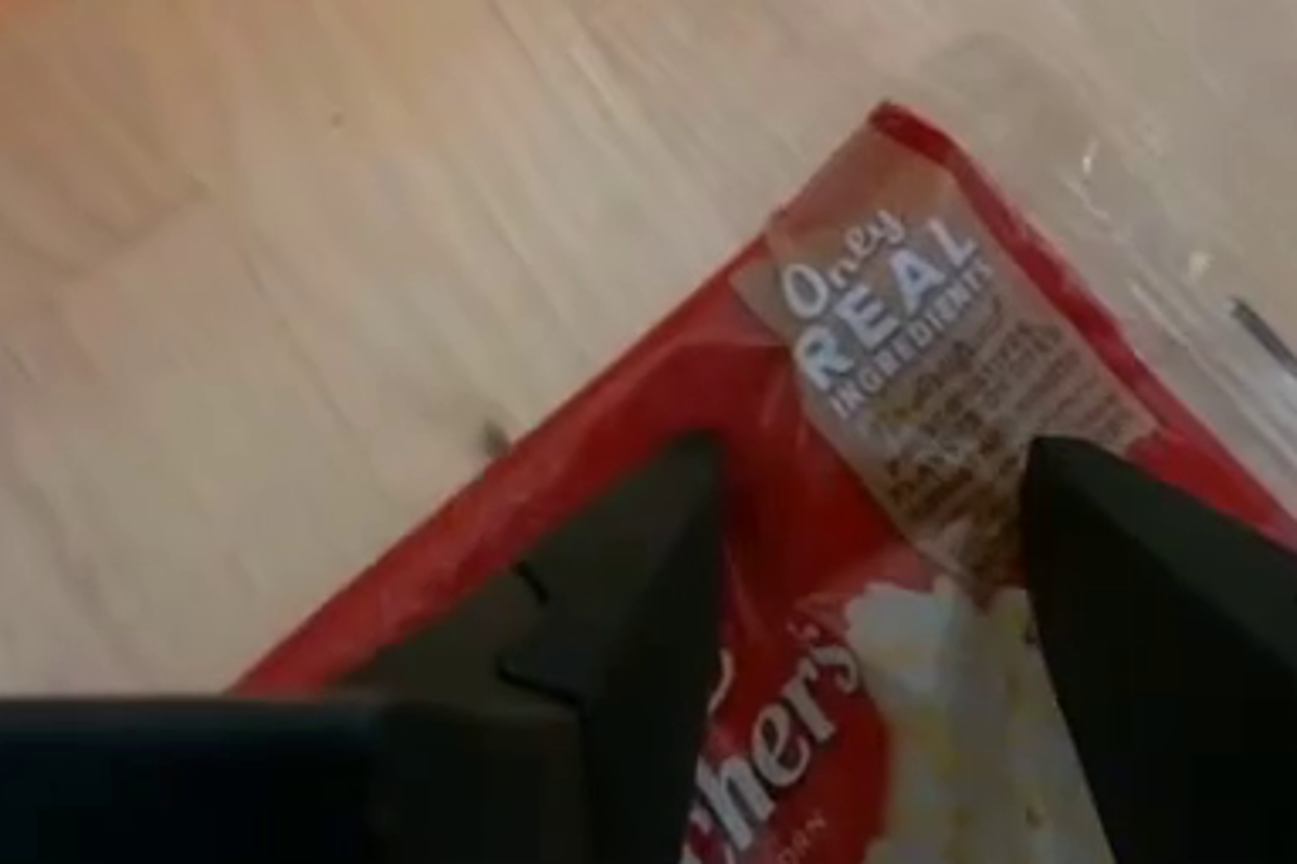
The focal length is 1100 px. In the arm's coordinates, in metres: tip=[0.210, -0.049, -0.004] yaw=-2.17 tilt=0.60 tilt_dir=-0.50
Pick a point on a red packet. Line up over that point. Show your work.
Red packet: at (946, 421)
Spot straight below the gripper: (867, 468)
Offset right in the picture ≈ 0.008 m
Offset up in the picture ≈ 0.004 m
Picture right, in the arm's axes = (cos(yaw), sin(yaw)) = (cos(-2.17), sin(-2.17)) = (-0.564, -0.826)
Picture up, in the arm's axes = (-sin(yaw), cos(yaw)) = (0.826, -0.564)
Move = offset right · picture right + offset up · picture up = 0.008 · (-0.564, -0.826) + 0.004 · (0.826, -0.564) = (-0.001, -0.009) m
Target = tip + move = (0.210, -0.049) + (-0.001, -0.009) = (0.209, -0.058) m
Distance to move = √((-0.001)² + (-0.009)²) = 0.009 m
Lined up already (within 0.02 m)? 0.009 < 0.02, so yes
